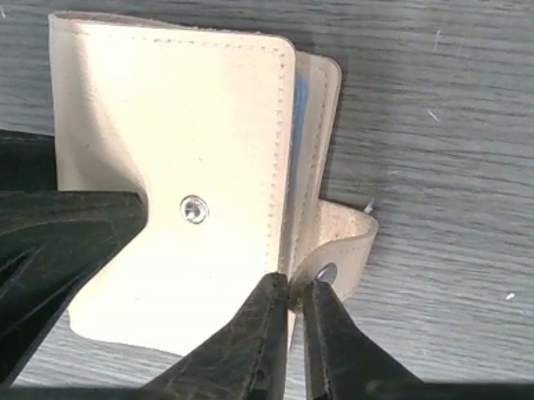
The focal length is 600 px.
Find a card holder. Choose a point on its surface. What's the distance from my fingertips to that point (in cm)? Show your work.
Where the fingertips would meet: pixel (293, 295), depth ≈ 14.9 cm
Card holder: pixel (171, 94), depth ≈ 15.6 cm
Ahead = object depth - fingertip depth = 15.6 - 14.9 = 0.7 cm
Right of the fingertips ≈ -3.2 cm
Down from the fingertips ≈ -5.2 cm
Distance = sqrt(ahead^2 + right^2 + down^2) = sqrt(0.7^2 + (-3.2)^2 + (-5.2)^2) = 6.1 cm
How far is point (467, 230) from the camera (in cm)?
17.3
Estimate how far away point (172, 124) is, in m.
0.160
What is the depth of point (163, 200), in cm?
17.1
